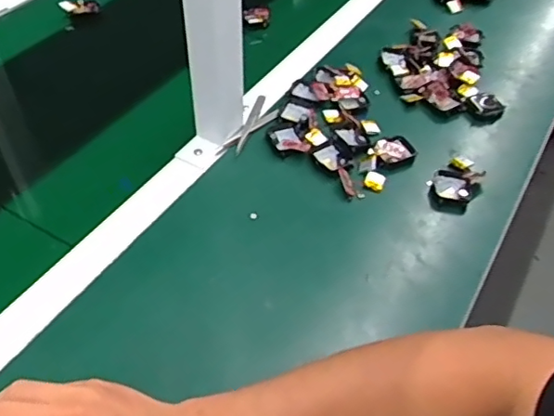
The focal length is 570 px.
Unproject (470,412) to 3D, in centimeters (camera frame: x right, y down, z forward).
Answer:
(12.5, 13.2, 36.7)

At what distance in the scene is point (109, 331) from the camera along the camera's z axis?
485 mm

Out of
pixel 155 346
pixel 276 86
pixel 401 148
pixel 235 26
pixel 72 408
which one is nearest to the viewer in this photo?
pixel 72 408

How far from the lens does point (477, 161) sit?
620 millimetres

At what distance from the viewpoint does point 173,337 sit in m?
0.491

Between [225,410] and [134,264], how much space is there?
19.0cm

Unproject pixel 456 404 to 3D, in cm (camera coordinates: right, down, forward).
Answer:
(11.6, 12.7, 36.8)

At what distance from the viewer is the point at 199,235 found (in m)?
0.544

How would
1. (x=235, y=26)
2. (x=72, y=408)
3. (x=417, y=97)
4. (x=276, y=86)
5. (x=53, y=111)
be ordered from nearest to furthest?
(x=72, y=408)
(x=235, y=26)
(x=417, y=97)
(x=53, y=111)
(x=276, y=86)

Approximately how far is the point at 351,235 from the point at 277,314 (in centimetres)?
10.7

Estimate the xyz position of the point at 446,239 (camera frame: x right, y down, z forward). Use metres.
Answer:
(0.162, 0.030, 0.542)

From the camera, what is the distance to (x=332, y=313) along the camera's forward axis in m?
0.503

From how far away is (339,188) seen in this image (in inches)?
22.81

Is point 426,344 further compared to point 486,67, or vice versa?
point 486,67

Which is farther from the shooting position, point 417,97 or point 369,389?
point 417,97

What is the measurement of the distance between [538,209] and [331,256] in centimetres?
104.3

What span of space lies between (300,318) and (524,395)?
19.7 cm

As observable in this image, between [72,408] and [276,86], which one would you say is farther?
[276,86]

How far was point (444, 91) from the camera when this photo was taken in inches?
26.50

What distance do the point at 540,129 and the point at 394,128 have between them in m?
0.171

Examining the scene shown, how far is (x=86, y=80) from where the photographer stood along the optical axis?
2.894 feet

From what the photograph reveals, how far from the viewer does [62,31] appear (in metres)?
0.824

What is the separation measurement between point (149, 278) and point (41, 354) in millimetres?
107
